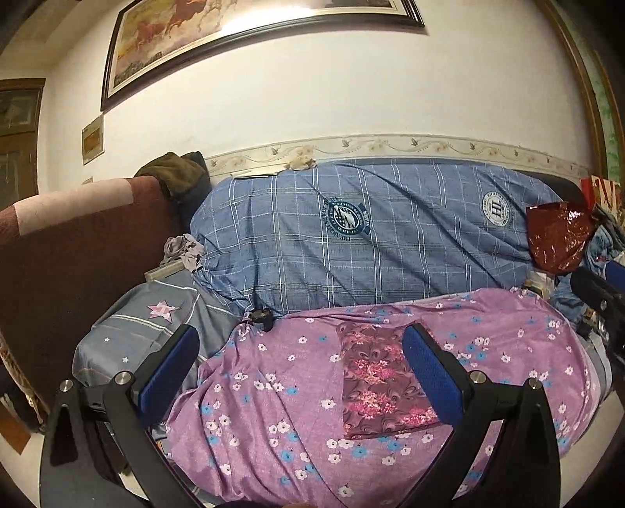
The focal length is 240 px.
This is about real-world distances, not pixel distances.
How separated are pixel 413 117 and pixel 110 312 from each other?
1300mm

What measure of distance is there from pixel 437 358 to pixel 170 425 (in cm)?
48.0

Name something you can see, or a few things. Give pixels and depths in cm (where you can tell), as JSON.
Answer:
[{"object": "olive garment", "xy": [175, 171], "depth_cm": 82.5}, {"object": "grey star-print pillow", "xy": [148, 324], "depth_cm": 50.4}, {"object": "dark red armrest", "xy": [78, 249]}]

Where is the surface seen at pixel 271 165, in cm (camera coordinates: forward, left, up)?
(95.9, 12.2, 37.8)

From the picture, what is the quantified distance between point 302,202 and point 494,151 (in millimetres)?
947

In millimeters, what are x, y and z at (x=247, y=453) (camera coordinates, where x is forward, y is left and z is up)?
(290, 88, -328)

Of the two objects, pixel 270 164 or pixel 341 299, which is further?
pixel 270 164

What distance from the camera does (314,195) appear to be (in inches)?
28.60

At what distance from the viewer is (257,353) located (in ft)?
1.785

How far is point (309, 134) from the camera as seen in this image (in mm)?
903

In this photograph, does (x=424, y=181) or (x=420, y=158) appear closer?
(x=424, y=181)

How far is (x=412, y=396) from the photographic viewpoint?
0.329 meters

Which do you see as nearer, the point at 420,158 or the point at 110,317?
the point at 110,317

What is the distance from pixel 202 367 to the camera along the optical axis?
473mm

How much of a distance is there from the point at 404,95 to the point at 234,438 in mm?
1226

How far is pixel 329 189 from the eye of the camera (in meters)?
0.722

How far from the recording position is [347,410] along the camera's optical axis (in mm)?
340

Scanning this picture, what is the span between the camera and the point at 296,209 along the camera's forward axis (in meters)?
0.733
